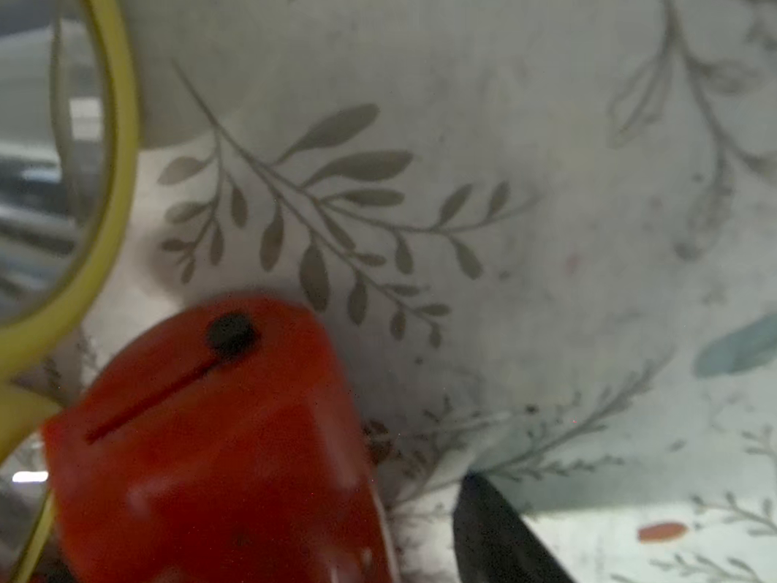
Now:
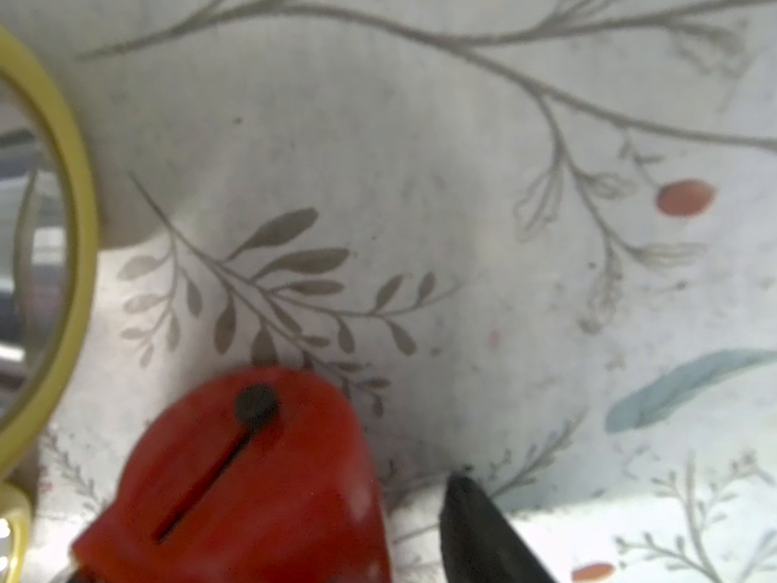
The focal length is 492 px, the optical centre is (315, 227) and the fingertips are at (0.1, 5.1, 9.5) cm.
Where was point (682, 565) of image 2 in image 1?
[766, 531]
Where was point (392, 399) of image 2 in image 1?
[452, 328]
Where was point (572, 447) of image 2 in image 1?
[652, 392]
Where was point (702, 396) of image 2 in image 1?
out of view
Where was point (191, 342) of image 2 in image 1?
[235, 256]
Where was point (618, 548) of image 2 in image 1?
[694, 508]
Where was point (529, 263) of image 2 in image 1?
[622, 173]
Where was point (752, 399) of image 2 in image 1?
out of view
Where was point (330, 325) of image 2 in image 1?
[387, 242]
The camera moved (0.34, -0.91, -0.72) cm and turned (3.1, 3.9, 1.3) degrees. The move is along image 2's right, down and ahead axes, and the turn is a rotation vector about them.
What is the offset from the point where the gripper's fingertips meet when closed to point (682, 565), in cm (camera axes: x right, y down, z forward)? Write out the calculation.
Match in image 1: (766, 531)
Lens distortion: small
With the camera's turn undone = (766, 531) rotated by (-3.1, -3.9, -1.3) degrees = (728, 540)
Parallax in x = 728 - 682 = 46 px
Pixels from centre = 728 - 315 = 413 px
Depth = (focal length * move right - pixels from centre * move ahead) / parallax = (492 * 0.34 - 413 * (-0.72)) / 46 = (167.28 - (-297.36)) / 46 = 464.64 / 46 = 10.1 cm
Right of the camera: about 7.6 cm
Down from the camera: about 6.5 cm
From the fingertips = (right, down, depth) - fingertips = (7.6, 6.5, 10.1) - (0.1, 5.1, 9.5) = (7.5, 1.4, 0.6) cm
If I closed now, would that point be between the fingertips? no
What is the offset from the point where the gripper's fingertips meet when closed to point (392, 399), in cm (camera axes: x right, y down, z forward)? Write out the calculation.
Match in image 1: (452, 328)
Lens distortion: small, but non-square pixels can throw off triangulation
Depth: about 8.6 cm
Right of the camera: about 1.4 cm
Down from the camera: about 2.8 cm
From the fingertips = (right, down, depth) - fingertips = (1.4, 2.8, 8.6) - (0.1, 5.1, 9.5) = (1.3, -2.3, -0.9) cm
If I closed now, would that point be between the fingertips? no
